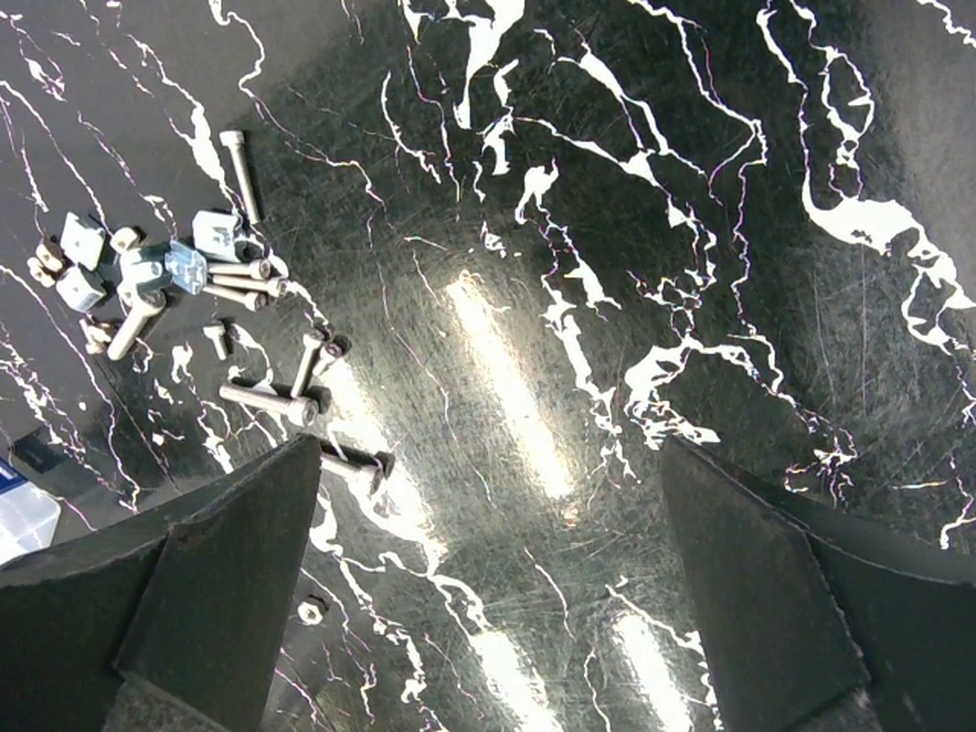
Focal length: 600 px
forward reach from the gripper tips to the short screw at pixel (252,301) ... 0.103m
lateral correction for the short screw at pixel (252,301) ... left
